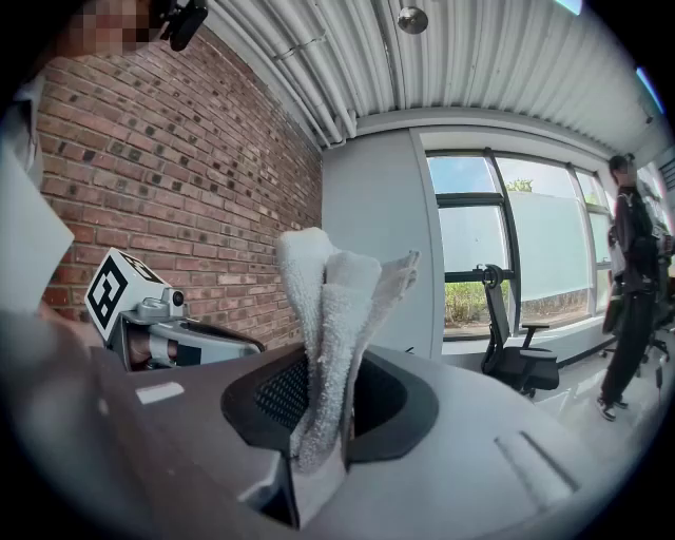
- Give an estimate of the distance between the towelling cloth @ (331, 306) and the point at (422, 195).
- 5.4ft.
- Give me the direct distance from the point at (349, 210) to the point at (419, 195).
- 2.3ft.
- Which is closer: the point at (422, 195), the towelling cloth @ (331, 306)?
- The towelling cloth @ (331, 306).
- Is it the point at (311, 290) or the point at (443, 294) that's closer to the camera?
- The point at (311, 290).
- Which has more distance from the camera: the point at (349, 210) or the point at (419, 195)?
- The point at (349, 210).
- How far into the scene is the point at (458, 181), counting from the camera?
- 4.8ft.
